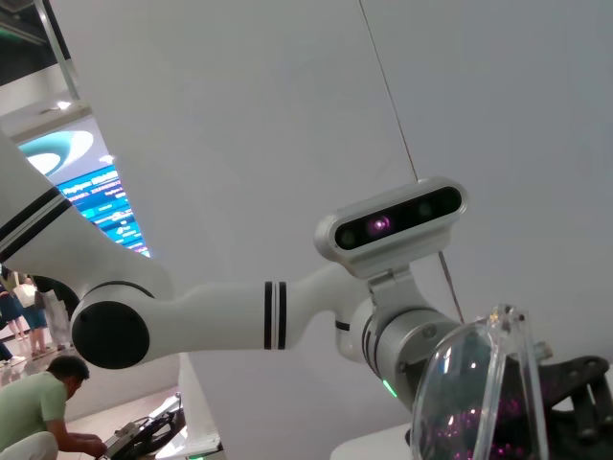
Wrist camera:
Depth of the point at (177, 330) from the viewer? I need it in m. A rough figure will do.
0.49 m
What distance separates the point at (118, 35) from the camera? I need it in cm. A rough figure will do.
78 cm
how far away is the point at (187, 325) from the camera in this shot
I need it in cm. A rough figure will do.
49 cm
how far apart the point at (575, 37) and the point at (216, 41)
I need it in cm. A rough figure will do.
44 cm
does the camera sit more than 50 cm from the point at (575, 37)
yep
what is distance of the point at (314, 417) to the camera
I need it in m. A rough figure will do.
0.82 m
